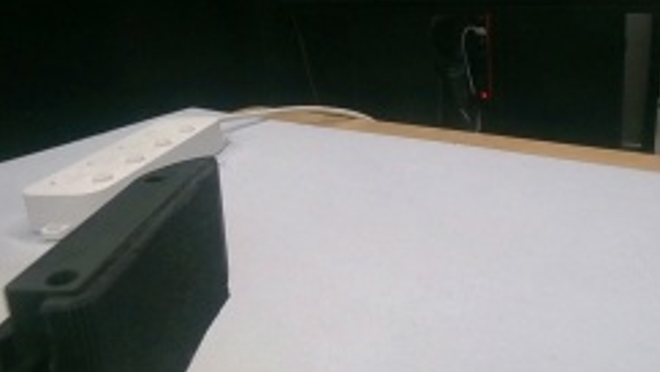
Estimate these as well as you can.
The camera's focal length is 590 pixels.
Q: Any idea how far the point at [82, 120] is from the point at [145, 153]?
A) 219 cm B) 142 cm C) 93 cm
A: C
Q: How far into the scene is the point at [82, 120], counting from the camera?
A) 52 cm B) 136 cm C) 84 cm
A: B
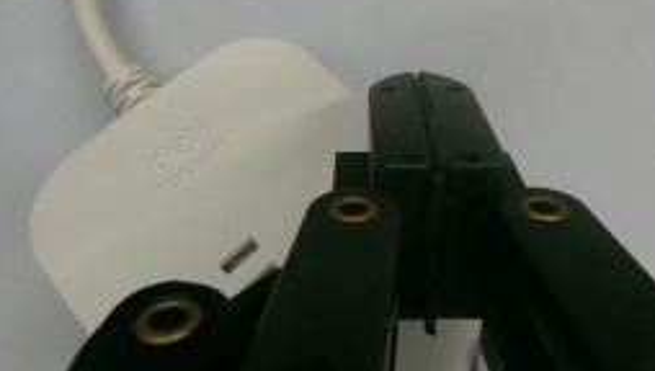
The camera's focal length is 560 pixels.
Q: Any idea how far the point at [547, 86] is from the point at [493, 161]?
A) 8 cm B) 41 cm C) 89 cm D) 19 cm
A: A
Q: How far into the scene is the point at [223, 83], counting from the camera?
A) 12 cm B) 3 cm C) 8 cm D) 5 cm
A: A
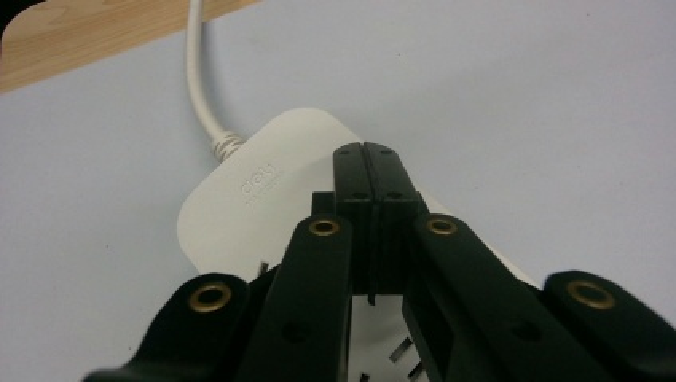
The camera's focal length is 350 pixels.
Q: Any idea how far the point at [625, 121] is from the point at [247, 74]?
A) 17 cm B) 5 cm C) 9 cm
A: A
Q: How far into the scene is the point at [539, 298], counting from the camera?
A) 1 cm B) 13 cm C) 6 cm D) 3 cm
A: C
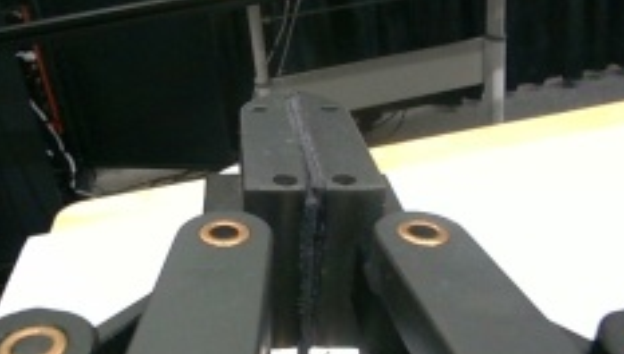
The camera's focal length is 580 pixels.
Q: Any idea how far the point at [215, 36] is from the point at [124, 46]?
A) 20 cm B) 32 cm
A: B
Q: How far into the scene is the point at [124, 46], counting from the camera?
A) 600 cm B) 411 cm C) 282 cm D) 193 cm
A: D
